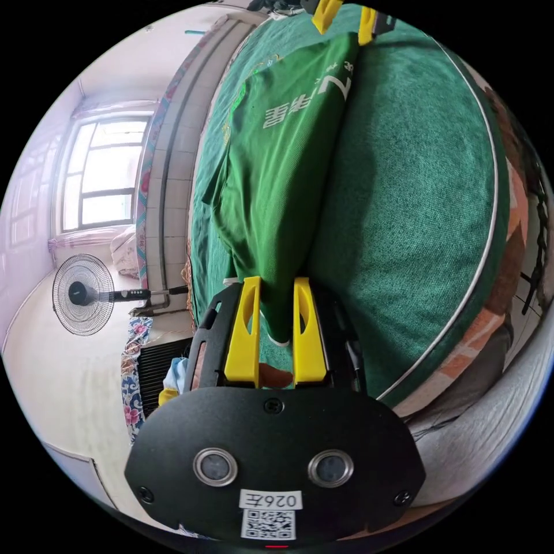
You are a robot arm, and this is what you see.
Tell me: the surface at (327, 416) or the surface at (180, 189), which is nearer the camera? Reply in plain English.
Between the surface at (327, 416) and the surface at (180, 189), the one that comes first in depth is the surface at (327, 416).
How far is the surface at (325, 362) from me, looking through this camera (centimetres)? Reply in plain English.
The estimated depth of the surface at (325, 362) from the camera is 6.8 centimetres.
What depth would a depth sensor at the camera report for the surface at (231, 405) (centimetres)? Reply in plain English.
The z-distance from the camera to the surface at (231, 405) is 4.6 centimetres.
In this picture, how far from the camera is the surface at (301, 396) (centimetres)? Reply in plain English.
Relative to the camera, the surface at (301, 396) sits at a depth of 4.9 centimetres.
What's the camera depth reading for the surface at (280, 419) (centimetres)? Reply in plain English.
The surface at (280, 419) is at a depth of 4.3 centimetres.
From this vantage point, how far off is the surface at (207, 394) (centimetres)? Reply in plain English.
The scene depth at the surface at (207, 394) is 4.8 centimetres.
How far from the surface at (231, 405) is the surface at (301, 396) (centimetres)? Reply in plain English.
The surface at (301, 396) and the surface at (231, 405) are 2.5 centimetres apart.
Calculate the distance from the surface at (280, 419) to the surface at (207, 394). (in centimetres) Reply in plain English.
A string stretched from the surface at (280, 419) to the surface at (207, 394) would measure 2.8 centimetres.
